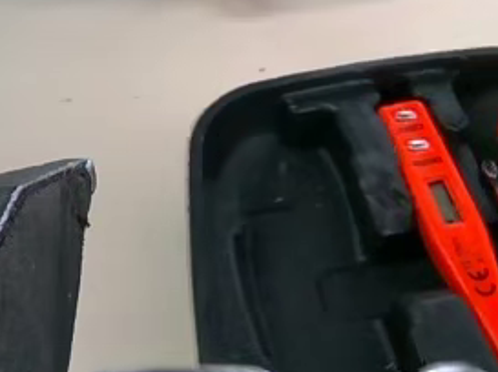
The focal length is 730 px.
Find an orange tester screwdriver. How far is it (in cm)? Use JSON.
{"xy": [456, 239], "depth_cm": 21.0}
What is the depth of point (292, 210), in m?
0.235
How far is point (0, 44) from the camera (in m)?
0.310
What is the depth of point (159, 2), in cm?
32.8
